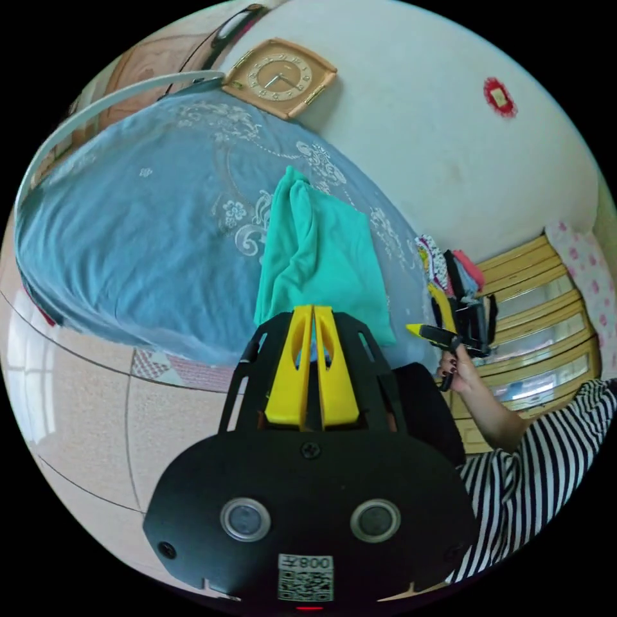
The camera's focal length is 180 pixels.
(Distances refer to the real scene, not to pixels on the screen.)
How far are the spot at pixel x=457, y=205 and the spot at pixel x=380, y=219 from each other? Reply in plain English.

Around 38.2 in.

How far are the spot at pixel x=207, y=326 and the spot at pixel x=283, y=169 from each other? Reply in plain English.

Around 19.4 in.

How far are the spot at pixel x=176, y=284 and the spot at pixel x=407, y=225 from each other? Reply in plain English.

Around 61.8 in.

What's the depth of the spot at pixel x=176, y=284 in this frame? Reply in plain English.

Roughly 7.6 in.

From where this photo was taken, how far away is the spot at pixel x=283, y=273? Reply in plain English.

It's 10.7 in away.

